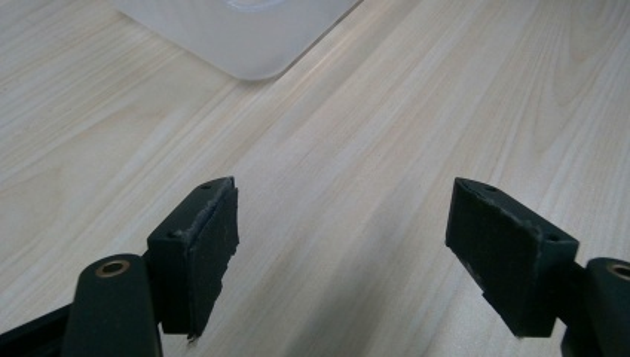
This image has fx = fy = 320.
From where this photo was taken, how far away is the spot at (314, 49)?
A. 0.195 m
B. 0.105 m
A. 0.195 m
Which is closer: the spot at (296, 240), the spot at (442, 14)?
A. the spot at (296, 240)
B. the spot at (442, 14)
A. the spot at (296, 240)
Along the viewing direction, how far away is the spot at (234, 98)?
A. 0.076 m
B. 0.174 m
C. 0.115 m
B. 0.174 m
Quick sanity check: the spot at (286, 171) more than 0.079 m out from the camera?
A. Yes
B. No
A. Yes
